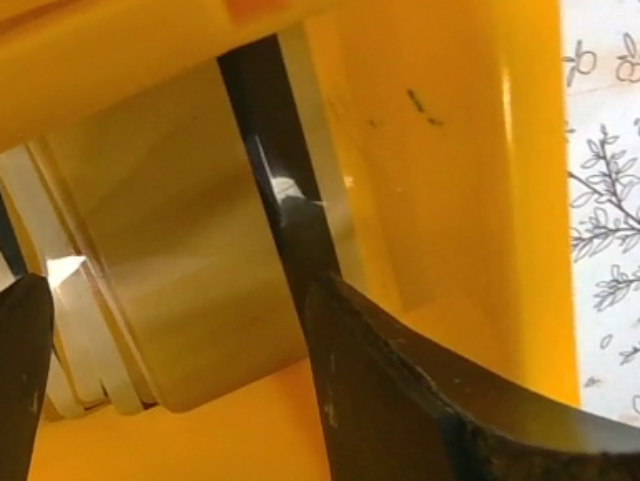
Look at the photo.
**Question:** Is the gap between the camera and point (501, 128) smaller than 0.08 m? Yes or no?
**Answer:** no

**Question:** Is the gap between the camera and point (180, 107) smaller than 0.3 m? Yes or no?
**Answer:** yes

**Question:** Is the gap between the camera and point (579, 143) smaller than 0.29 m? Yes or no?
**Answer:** yes

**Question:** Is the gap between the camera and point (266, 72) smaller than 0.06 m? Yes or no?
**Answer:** no

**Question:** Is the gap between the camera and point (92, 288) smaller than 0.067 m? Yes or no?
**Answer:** no

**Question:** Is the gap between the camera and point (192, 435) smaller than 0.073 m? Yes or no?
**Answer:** no

